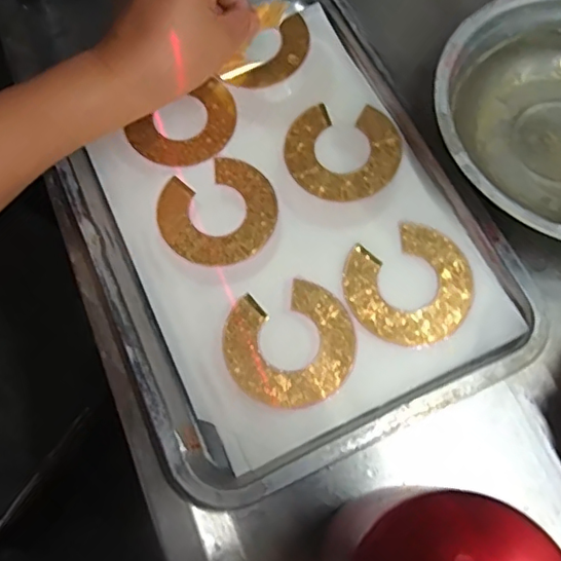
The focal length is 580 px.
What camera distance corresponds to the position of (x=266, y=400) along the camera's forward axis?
0.372 meters

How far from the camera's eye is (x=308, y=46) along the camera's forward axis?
1.515 feet

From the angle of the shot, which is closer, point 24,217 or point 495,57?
point 495,57

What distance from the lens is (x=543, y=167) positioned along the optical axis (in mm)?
426

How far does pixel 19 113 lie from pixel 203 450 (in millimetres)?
223

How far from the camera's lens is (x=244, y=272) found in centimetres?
40.1

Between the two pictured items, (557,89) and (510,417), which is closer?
(510,417)

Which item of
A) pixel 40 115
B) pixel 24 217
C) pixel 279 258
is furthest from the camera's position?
pixel 24 217

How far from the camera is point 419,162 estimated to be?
42.3cm

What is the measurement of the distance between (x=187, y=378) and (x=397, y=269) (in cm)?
15.7

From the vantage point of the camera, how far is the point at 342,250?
0.406m

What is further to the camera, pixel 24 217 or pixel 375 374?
pixel 24 217

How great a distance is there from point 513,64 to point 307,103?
158 millimetres

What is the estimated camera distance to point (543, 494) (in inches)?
14.15

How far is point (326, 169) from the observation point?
42.7cm

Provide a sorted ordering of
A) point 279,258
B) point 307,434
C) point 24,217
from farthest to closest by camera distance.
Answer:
point 24,217 > point 279,258 > point 307,434

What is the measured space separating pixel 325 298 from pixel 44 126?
0.665 feet

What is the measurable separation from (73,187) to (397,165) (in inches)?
9.11

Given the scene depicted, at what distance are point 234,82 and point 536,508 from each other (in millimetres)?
361

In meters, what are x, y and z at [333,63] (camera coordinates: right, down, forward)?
(0.042, -0.171, 0.457)

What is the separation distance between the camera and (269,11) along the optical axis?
418 millimetres

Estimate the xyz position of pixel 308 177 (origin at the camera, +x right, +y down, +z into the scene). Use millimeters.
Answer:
(21, -75, 425)

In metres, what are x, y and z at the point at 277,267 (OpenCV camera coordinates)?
(-0.002, -0.009, 0.403)
